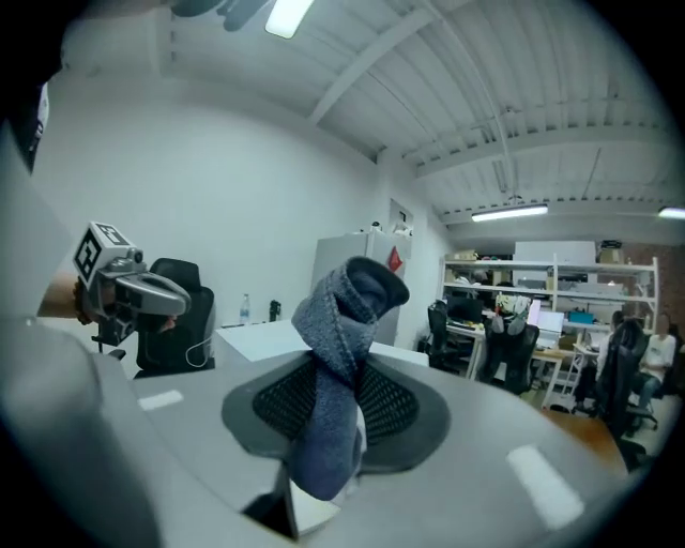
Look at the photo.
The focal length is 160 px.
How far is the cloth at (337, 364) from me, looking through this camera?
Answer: 3.3in
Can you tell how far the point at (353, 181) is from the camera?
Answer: 63.2in
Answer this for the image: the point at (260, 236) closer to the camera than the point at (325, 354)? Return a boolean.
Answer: false
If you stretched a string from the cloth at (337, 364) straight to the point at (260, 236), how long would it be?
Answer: 49.2in
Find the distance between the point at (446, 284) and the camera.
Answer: 106.9in
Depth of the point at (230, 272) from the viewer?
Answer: 40.2in
